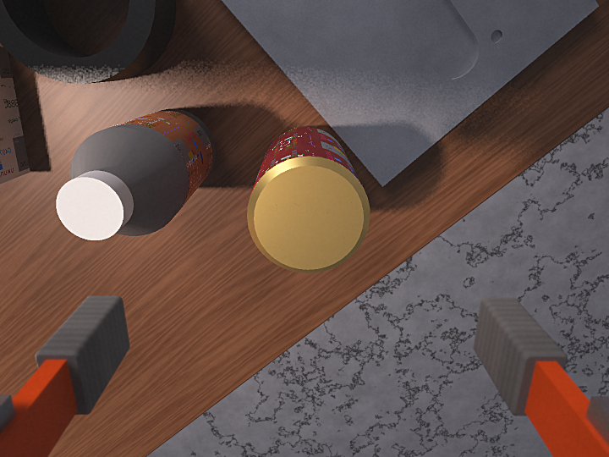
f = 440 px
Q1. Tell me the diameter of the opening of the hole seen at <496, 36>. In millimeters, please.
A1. 8

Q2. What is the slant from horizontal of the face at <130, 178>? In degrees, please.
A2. 60

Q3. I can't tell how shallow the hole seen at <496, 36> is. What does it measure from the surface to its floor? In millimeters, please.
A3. 3

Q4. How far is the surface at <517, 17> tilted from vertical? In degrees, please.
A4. 90

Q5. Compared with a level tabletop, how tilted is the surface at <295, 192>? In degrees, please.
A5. 0

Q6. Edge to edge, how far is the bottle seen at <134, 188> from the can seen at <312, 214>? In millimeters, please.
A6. 37

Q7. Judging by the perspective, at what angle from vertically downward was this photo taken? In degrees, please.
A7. 20

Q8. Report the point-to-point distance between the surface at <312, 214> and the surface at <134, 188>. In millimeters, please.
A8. 89

